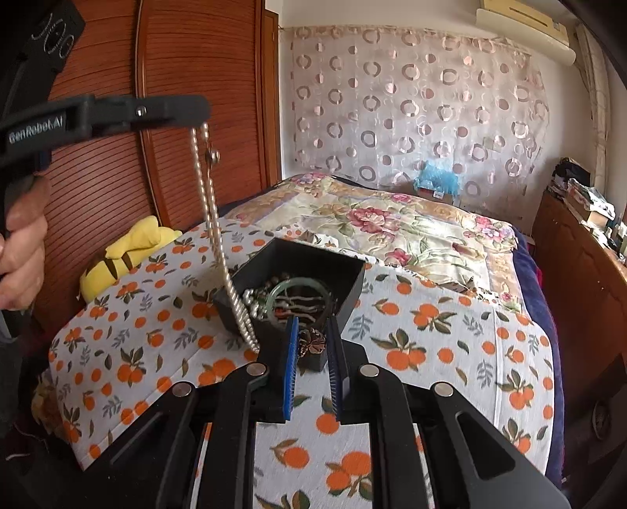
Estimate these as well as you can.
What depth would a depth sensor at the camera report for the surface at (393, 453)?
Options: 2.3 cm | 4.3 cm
4.3 cm
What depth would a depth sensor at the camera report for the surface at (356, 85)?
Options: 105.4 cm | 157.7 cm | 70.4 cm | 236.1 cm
157.7 cm
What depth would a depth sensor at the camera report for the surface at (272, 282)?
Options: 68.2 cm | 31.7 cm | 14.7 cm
31.7 cm
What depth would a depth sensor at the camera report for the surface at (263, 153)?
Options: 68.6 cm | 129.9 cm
129.9 cm
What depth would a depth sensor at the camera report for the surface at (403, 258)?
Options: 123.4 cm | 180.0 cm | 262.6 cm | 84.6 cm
84.6 cm
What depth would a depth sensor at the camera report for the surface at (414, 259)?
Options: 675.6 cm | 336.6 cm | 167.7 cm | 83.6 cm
83.6 cm
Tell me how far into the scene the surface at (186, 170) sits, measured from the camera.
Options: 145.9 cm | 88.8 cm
88.8 cm
